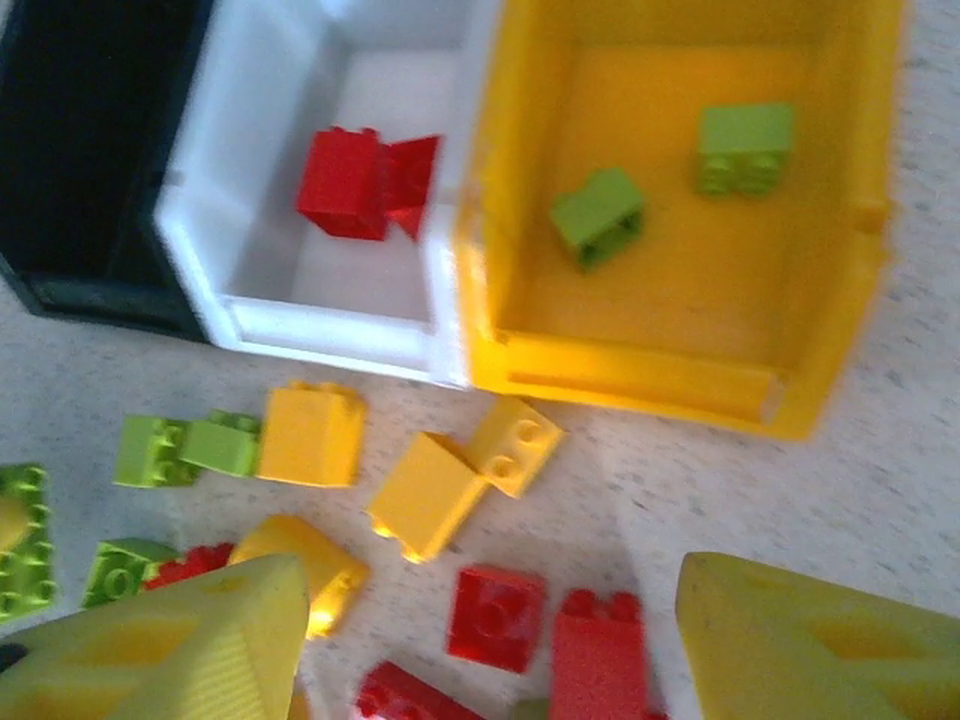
Which 3D move takes the yellow bin seen at (725, 321) to the green brick seen at (597, 218), stated as camera left/right, up/down and forward/back distances? [m] Roughly is fine. left 0.05, up 0.04, back 0.01
Quick one: in the image, is the yellow bin seen at (725, 321) right of the yellow brick seen at (431, 491) or left of it? right
Would a 0.2 metres advance of the gripper leave its fingertips short of the spot where they're even with the yellow brick seen at (431, 491)? Yes or no? no
In the picture, would the yellow bin seen at (725, 321) be moved right or left to get to the red lego seen at (498, 608)? left
up or down in the image to move the gripper away from the red lego seen at (498, 608)? up
with the yellow brick seen at (431, 491) as reference, is the green brick seen at (597, 218) up or down in the image up
